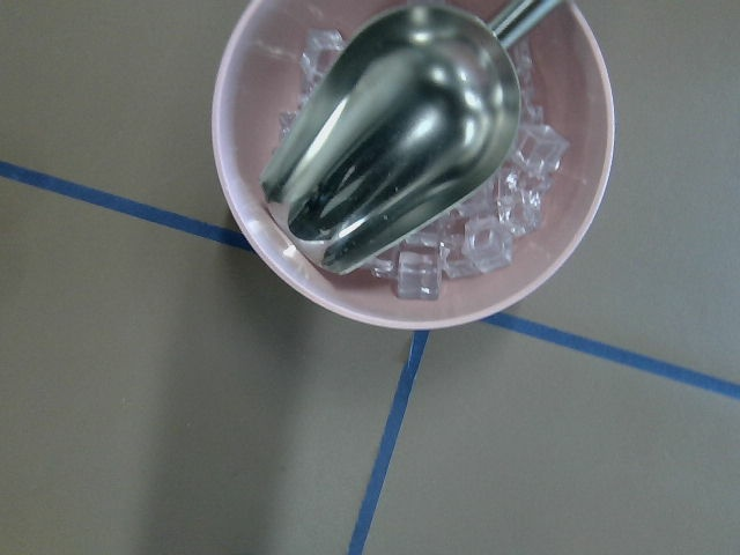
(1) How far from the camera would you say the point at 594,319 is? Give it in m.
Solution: 0.367 metres
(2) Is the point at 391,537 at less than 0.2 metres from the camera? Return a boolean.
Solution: false
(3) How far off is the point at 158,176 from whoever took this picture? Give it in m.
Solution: 0.357 metres
